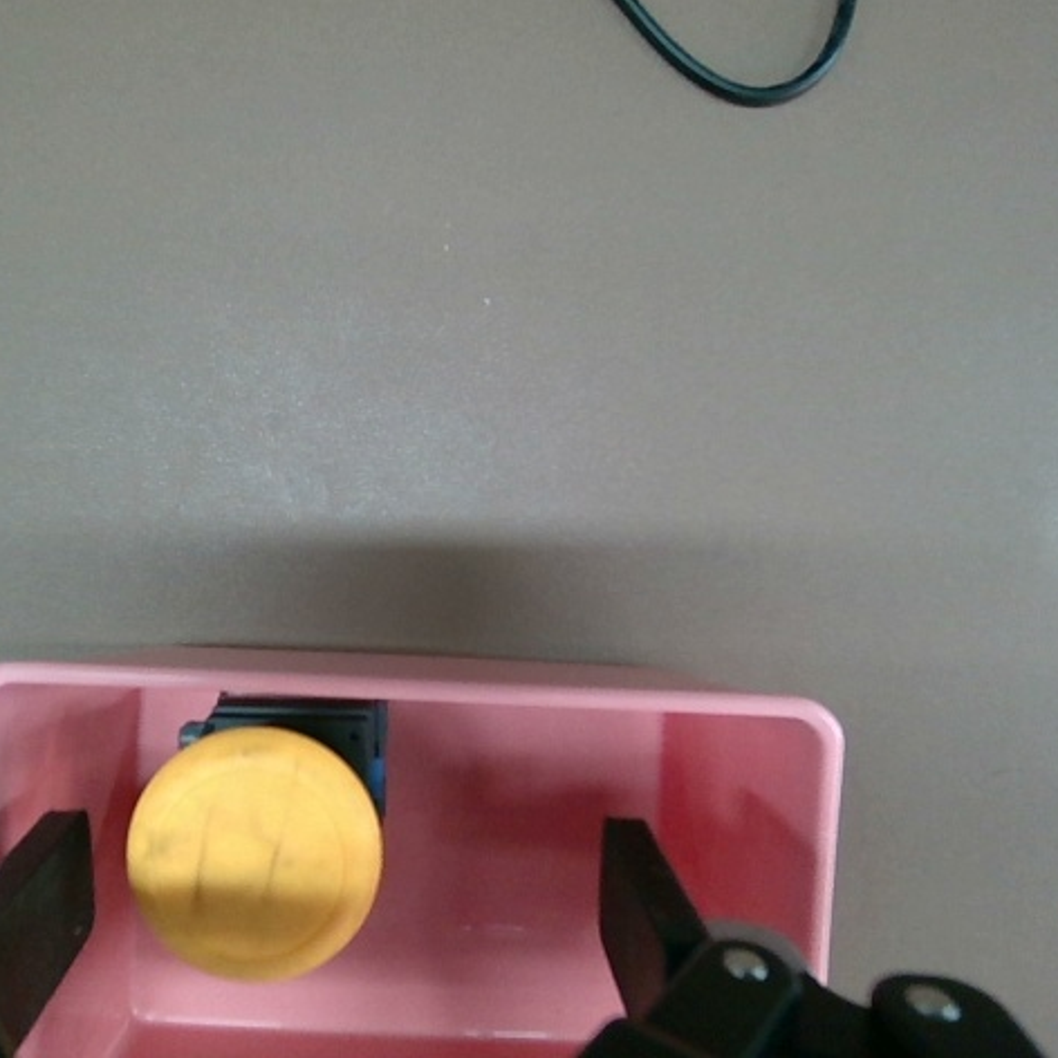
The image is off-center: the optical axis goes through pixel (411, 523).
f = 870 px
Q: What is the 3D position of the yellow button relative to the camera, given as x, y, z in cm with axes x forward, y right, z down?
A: (12.7, -2.3, 4.6)
